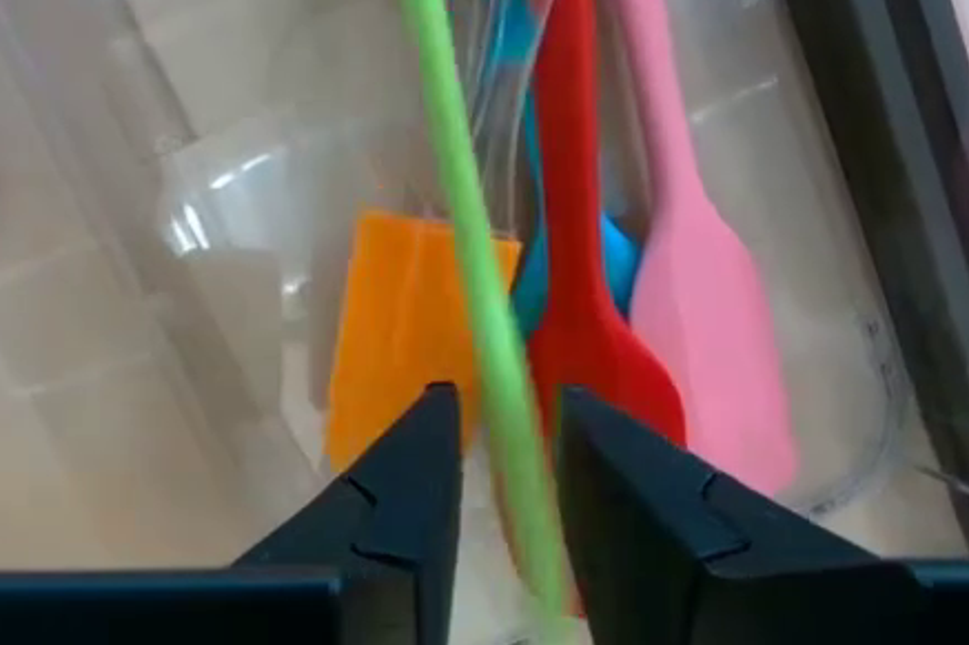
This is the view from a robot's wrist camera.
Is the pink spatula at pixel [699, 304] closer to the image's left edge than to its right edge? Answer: No.
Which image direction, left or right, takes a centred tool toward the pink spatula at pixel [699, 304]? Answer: Right.
